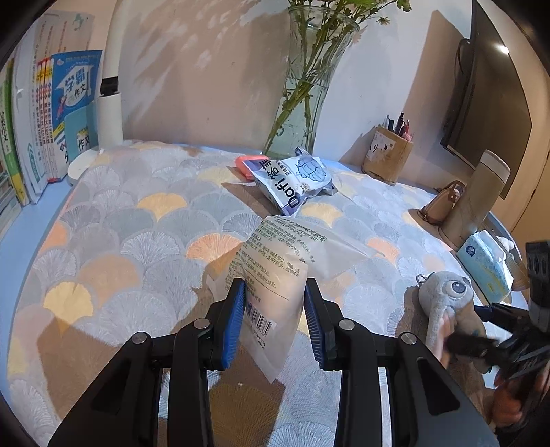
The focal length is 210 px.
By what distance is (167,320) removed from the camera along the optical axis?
0.120m

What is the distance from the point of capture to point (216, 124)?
0.353 m

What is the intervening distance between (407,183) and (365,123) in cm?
22.4

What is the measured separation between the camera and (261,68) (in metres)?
0.297

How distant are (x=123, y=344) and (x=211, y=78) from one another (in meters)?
0.391

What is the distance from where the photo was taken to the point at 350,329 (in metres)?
0.069

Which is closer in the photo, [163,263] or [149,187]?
[163,263]

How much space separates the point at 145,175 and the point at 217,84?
21.0cm

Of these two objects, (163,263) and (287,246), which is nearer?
(287,246)

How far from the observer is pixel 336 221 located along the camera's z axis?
0.828 feet

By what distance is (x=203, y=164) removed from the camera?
0.286 metres

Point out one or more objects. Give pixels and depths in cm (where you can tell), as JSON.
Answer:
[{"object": "tablecloth", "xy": [131, 241], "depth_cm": 15.9}, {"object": "clear plastic pouch", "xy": [275, 279]}, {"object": "pen holder", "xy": [386, 156], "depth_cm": 38.6}, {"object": "blue-and-white wipes packet", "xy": [295, 179], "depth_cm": 22.3}, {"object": "blue tissue pack", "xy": [484, 261]}]

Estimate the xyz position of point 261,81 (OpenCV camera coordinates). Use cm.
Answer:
(-2.0, -26.6, 31.3)

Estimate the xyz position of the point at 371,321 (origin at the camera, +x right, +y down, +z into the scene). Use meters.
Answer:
(0.084, 0.078, 0.154)

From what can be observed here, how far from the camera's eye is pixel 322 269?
113 mm

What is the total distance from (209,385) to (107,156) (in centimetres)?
30.1

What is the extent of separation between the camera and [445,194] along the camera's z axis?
0.969 ft
